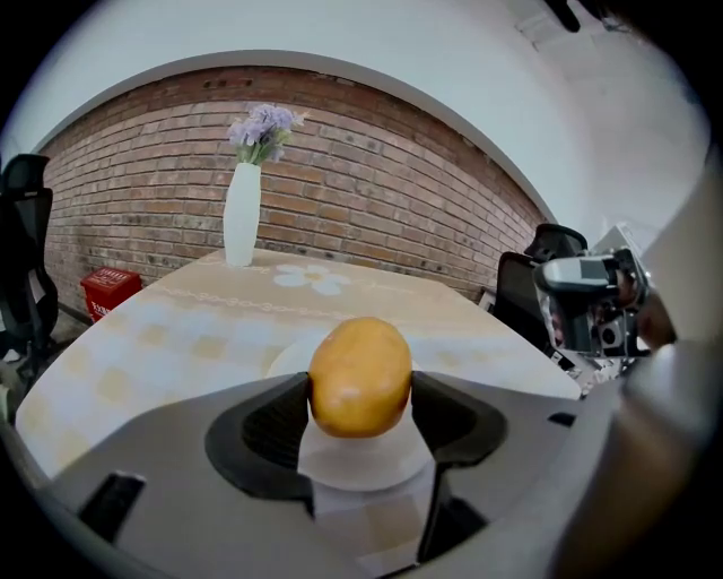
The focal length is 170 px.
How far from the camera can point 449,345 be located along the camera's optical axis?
0.831ft

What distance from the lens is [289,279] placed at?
1.092ft

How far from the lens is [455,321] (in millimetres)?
349

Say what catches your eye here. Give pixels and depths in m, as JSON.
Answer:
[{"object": "white vase", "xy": [242, 215], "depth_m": 0.284}, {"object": "small white plate", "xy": [297, 353], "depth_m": 0.160}]

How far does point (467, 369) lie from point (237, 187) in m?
0.497

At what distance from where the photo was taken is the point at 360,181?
1.972 feet

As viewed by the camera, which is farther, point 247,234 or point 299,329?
point 247,234

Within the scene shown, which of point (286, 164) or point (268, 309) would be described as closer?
point (268, 309)

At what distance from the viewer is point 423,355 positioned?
0.708 feet

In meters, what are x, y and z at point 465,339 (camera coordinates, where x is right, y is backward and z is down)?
(0.193, -0.283, 0.096)

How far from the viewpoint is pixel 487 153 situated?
0.597m

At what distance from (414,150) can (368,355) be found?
2.706 feet

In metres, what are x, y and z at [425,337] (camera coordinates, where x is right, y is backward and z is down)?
(0.101, -0.261, 0.080)

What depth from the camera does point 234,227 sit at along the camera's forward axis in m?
0.284

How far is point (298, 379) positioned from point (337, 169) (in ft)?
2.282

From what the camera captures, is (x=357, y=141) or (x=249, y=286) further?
(x=357, y=141)

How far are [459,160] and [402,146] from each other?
308 millimetres

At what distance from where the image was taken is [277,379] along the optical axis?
0.072 m
